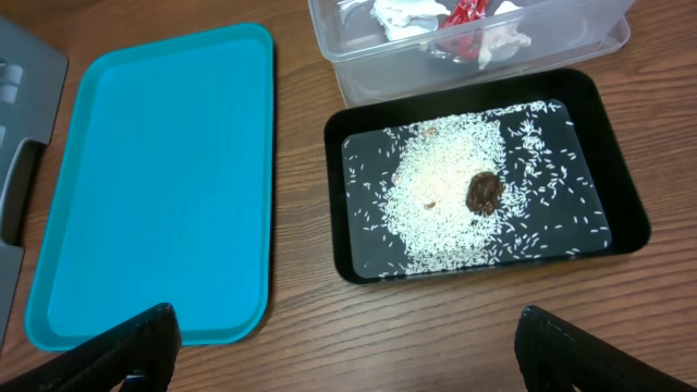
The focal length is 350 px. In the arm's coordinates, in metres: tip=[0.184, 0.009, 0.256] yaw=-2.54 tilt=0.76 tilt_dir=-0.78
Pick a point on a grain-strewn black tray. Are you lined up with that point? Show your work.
Grain-strewn black tray: at (371, 259)
Where the gripper would land if lowered straight down: (394, 312)
Error right in the image ≈ -0.022 m
Error up in the image ≈ 0.053 m
Image right, in the arm's axes = (cos(yaw), sin(yaw)) = (cos(-2.54), sin(-2.54)) = (-0.824, -0.566)
Image up, in the arm's axes = (-sin(yaw), cos(yaw)) = (0.566, -0.824)
Move = error right × image right + error up × image up = -0.022 × (-0.824, -0.566) + 0.053 × (0.566, -0.824) = (0.048, -0.031) m
New position = tip + move = (0.184, 0.009) + (0.048, -0.031) = (0.232, -0.022) m
Length of the move = √(0.048² + (-0.031)²) = 0.057 m
Lined up (within 0.02 m)? 0.057 ≥ 0.02, so no
